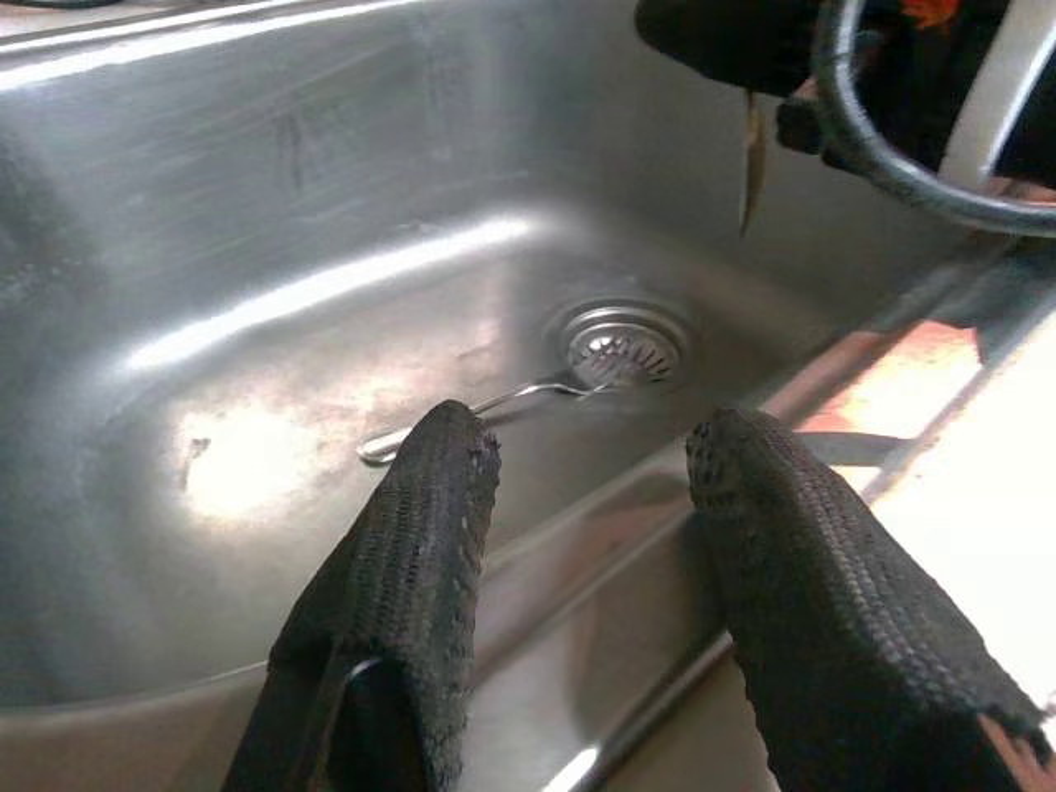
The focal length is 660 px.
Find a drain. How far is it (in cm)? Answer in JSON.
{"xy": [644, 337], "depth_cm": 46.2}
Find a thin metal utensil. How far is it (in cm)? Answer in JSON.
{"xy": [617, 363], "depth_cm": 44.6}
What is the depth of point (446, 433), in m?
0.091
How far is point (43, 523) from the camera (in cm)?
30.6
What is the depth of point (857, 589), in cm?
6.2
